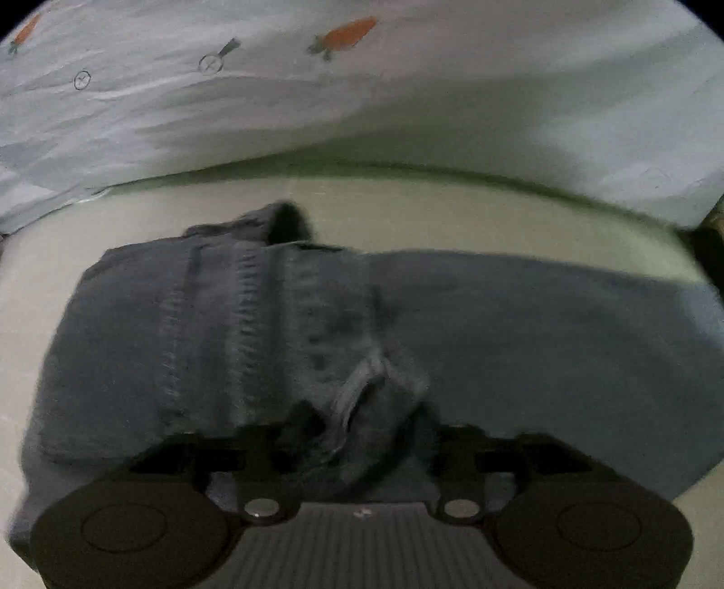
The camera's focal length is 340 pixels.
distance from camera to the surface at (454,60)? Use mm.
roughly 246mm
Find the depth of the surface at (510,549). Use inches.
roughly 1.8in
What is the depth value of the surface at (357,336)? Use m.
roughly 0.165m
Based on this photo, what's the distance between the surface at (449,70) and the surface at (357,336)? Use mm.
roughly 287mm
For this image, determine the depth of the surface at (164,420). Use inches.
roughly 5.3in
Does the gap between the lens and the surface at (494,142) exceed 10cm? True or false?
true
